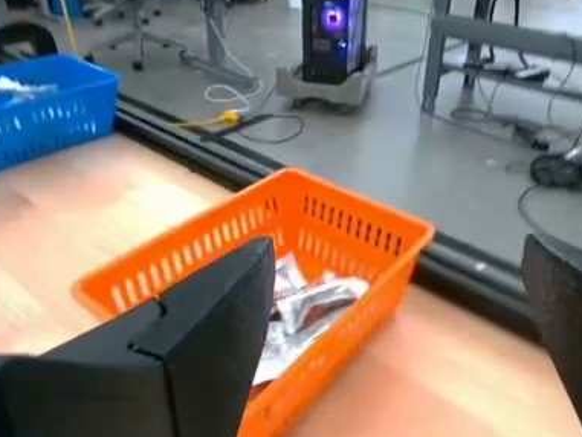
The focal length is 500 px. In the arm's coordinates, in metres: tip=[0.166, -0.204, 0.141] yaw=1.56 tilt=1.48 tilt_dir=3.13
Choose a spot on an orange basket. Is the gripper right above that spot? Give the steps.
Orange basket: pixel (349, 236)
Where the gripper would land: below the image
Error right in the image ≈ -0.005 m
Error up in the image ≈ 0.171 m
Image right, in the arm's axes = (cos(yaw), sin(yaw)) = (cos(1.56), sin(1.56)) = (0.011, 1.000)
Image up, in the arm's axes = (-sin(yaw), cos(yaw)) = (-1.000, 0.011)
Move = error right · image right + error up · image up = -0.005 · (0.011, 1.000) + 0.171 · (-1.000, 0.011) = (-0.171, -0.003) m
New position = tip + move = (0.166, -0.204) + (-0.171, -0.003) = (-0.005, -0.207) m
Distance to move = √((-0.171)² + (-0.003)²) = 0.171 m
Lined up (within 0.02 m)? 0.171 ≥ 0.02, so no
